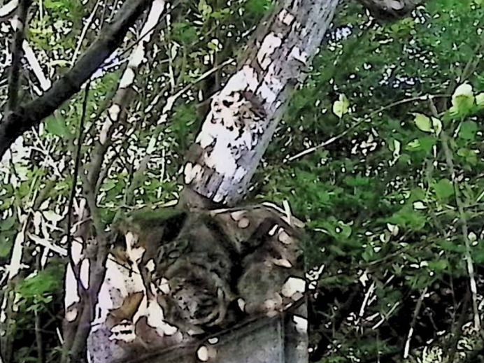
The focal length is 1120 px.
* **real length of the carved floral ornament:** 41 centimetres
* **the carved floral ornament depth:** 217 centimetres
